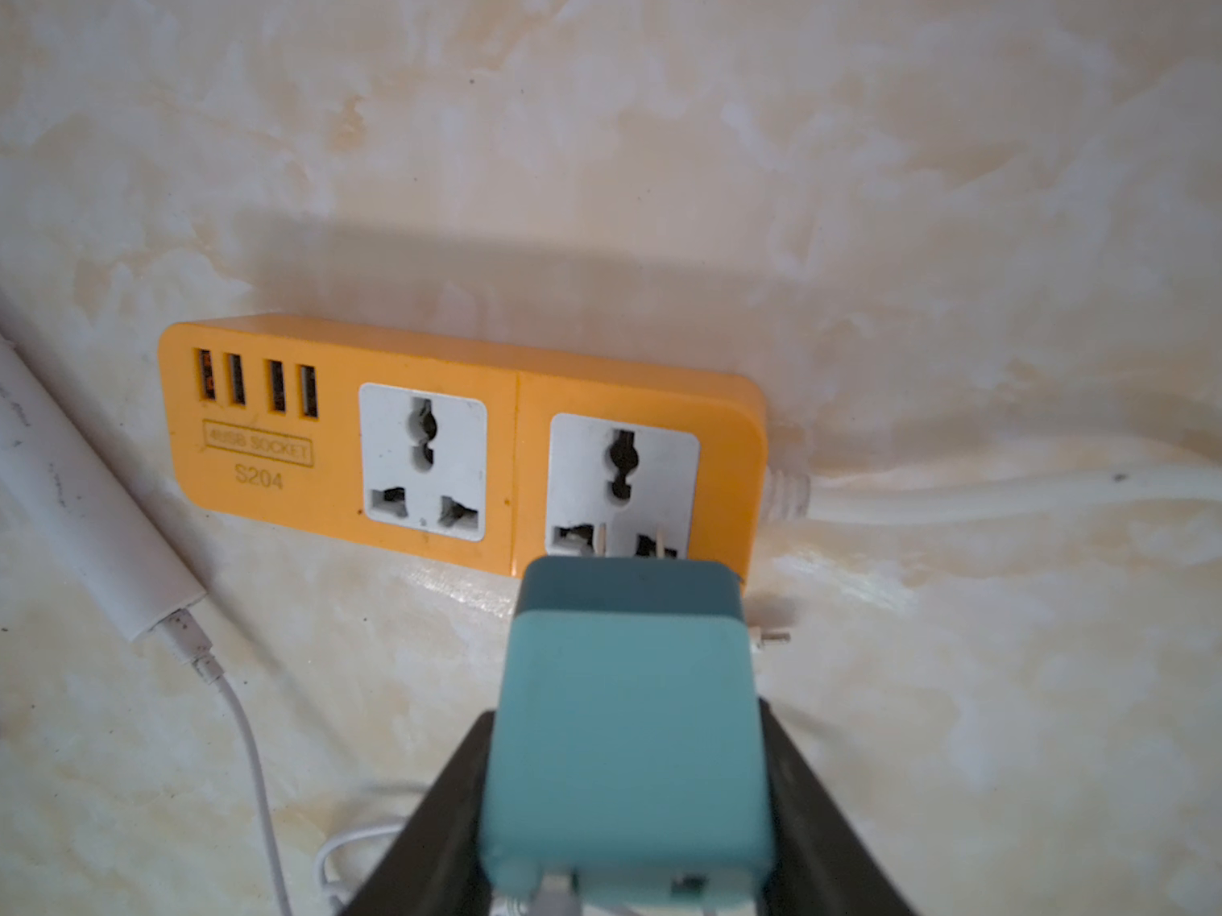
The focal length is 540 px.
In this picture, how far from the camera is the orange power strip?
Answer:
5 inches
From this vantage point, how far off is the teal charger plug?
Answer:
3 inches
